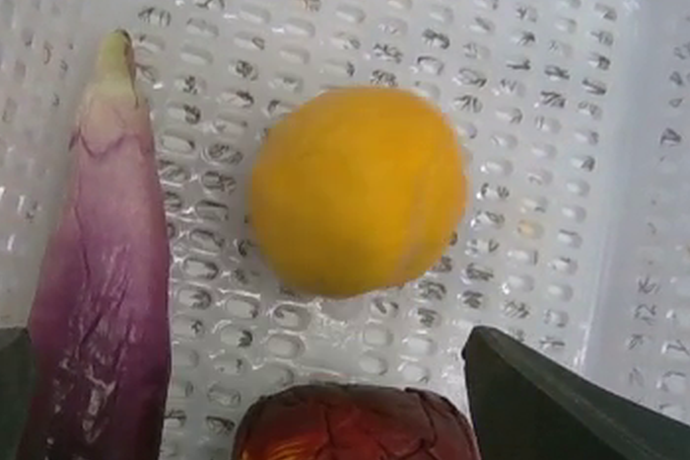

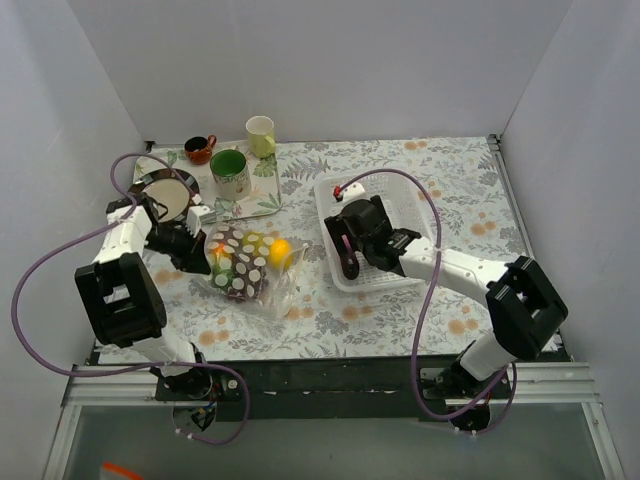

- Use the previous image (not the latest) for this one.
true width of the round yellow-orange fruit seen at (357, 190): 0.062 m
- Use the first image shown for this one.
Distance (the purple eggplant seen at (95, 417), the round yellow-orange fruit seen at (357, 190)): 0.088 m
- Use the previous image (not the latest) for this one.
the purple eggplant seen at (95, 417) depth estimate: 0.190 m
